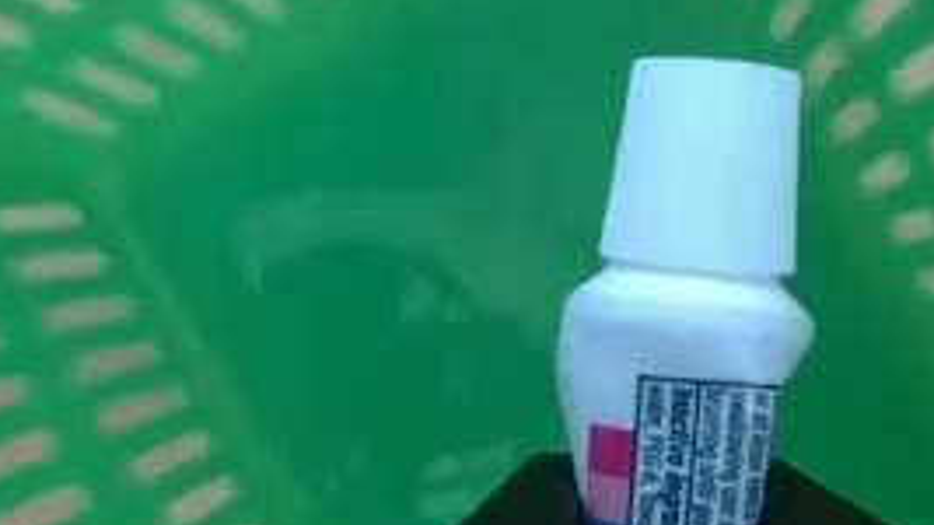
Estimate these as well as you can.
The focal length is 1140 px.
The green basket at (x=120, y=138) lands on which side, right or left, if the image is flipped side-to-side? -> Right.
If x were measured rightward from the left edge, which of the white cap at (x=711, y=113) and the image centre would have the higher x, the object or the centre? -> The object.
